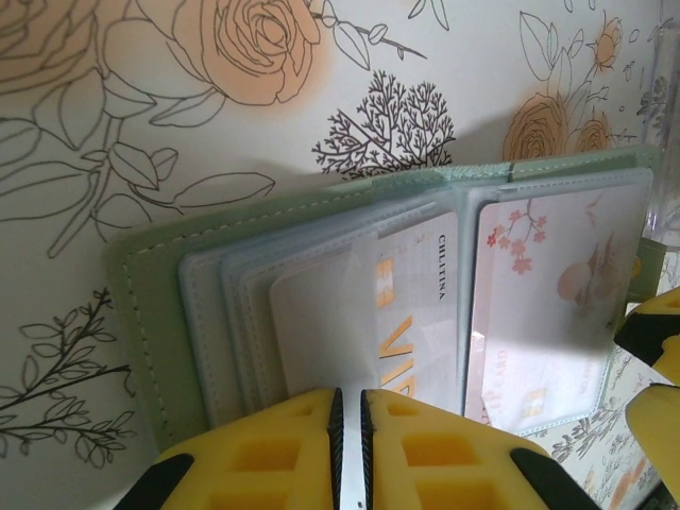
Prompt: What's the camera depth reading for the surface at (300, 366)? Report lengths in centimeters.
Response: 8.7 centimetres

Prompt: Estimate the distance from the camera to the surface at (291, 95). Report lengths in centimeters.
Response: 8.3 centimetres

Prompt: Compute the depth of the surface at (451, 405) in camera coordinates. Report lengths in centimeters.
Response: 12.6 centimetres

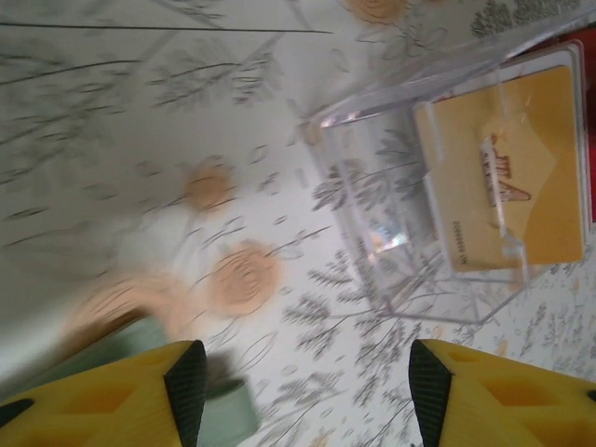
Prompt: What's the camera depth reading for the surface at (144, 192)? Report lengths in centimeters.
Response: 11.5 centimetres

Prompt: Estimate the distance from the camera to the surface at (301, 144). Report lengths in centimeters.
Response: 14.6 centimetres

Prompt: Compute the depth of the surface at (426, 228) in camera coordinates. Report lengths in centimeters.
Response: 19.9 centimetres

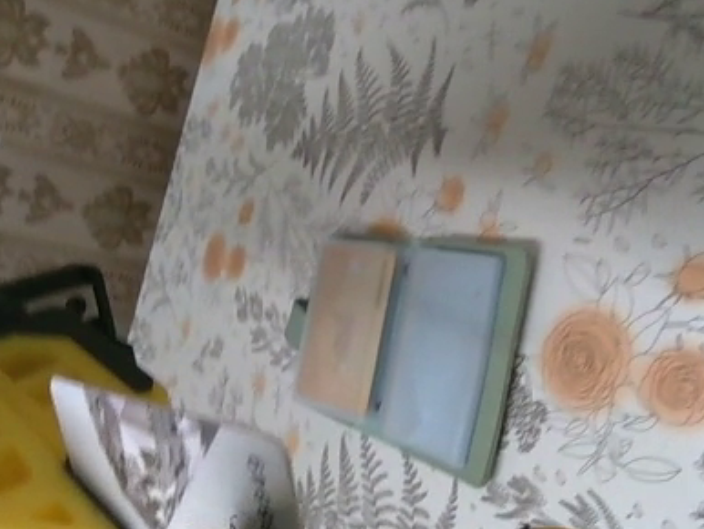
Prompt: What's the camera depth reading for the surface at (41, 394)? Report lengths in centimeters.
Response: 13.5 centimetres

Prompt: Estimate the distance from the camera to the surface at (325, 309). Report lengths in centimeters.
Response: 39.3 centimetres

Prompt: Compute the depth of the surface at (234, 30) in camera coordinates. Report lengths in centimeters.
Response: 62.5 centimetres

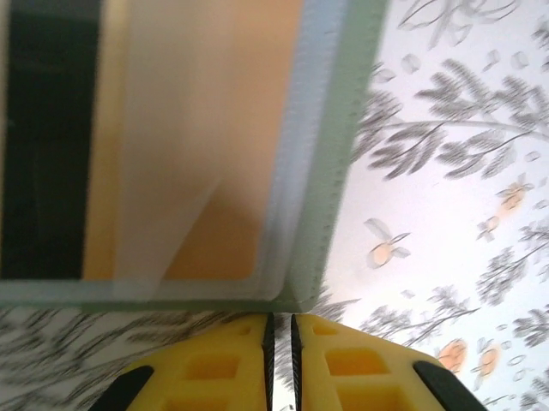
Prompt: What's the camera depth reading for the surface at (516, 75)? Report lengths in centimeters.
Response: 11.3 centimetres

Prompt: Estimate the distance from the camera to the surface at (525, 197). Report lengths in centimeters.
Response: 13.0 centimetres

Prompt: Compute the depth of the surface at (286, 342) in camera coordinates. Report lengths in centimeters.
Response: 9.9 centimetres

